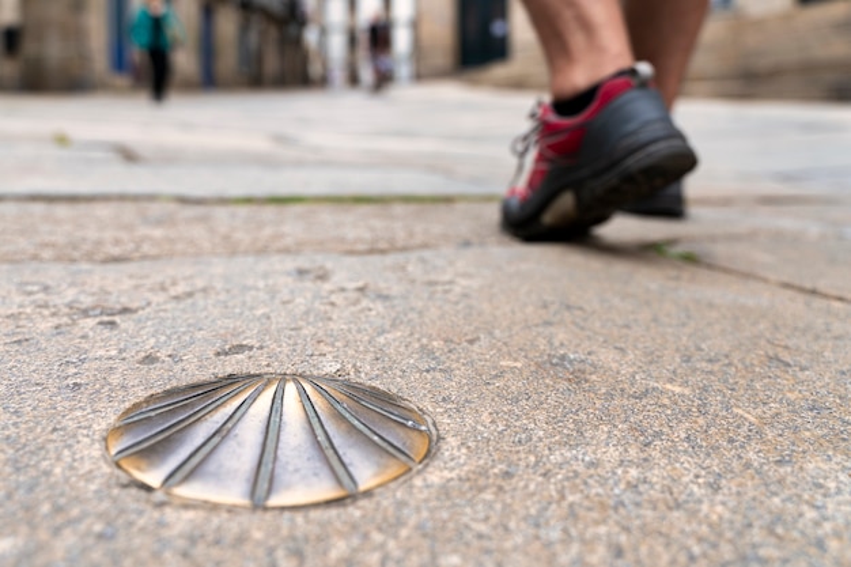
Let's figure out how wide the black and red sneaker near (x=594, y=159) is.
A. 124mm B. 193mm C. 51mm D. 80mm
A
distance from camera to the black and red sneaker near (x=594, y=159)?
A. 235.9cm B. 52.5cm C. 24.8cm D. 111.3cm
D
